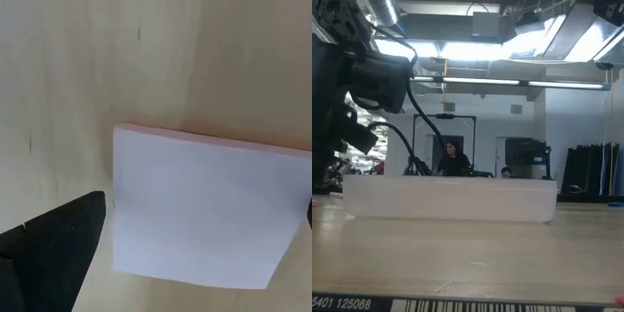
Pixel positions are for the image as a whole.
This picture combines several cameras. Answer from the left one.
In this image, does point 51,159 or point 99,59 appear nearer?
point 99,59

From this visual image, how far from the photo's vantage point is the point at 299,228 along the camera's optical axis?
0.387 feet

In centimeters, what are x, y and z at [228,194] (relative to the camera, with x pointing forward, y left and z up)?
(10.8, -2.9, -1.5)

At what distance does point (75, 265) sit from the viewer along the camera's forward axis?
87 mm

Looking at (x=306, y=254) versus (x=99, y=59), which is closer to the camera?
(x=99, y=59)

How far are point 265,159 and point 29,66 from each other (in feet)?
0.29

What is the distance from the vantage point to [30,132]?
4.37 inches

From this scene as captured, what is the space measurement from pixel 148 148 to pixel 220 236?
0.171 ft

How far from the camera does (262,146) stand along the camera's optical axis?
0.10 meters

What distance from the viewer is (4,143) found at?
0.379ft

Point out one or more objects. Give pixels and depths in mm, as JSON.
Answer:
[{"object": "block", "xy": [215, 208], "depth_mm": 113}]

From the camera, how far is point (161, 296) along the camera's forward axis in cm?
15.7

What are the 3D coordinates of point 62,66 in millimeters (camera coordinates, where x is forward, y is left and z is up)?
(96, 30, 30)

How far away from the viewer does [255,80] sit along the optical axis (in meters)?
0.09

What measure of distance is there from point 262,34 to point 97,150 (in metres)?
0.07

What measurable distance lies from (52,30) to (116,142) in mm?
41

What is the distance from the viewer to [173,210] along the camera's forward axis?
0.382 ft

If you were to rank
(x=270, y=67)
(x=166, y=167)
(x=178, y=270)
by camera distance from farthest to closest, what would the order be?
(x=178, y=270) → (x=166, y=167) → (x=270, y=67)
